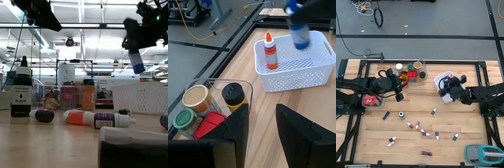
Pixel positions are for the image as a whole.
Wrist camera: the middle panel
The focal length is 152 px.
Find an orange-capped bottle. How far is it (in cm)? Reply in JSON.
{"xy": [271, 50], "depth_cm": 43.0}
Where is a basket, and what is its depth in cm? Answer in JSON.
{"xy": [295, 65], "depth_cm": 47.3}
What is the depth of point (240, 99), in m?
0.305
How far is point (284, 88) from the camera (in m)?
0.407
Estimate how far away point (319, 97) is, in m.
0.385
